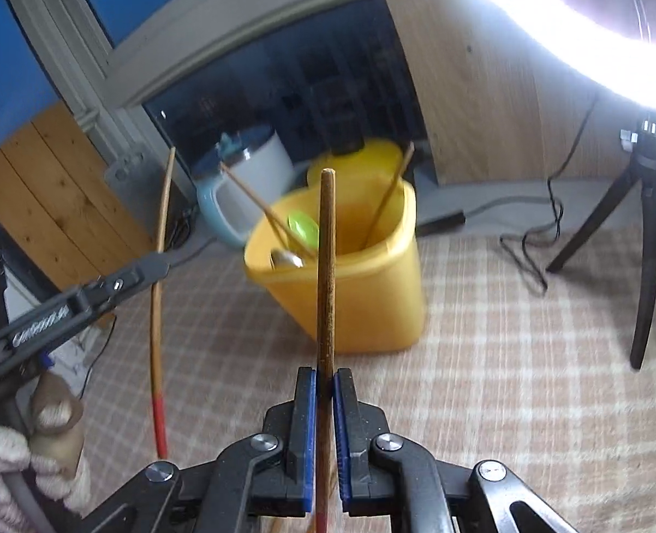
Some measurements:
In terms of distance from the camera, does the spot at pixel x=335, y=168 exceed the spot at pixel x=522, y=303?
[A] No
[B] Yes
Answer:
[B]
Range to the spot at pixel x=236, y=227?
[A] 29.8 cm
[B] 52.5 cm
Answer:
[B]
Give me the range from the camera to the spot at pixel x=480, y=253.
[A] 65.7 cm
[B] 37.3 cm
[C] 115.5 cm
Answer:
[B]
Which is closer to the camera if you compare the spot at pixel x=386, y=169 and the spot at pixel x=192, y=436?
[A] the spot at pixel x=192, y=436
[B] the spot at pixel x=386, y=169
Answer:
[A]
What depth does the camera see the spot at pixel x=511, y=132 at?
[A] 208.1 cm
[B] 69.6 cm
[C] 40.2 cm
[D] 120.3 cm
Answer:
[C]
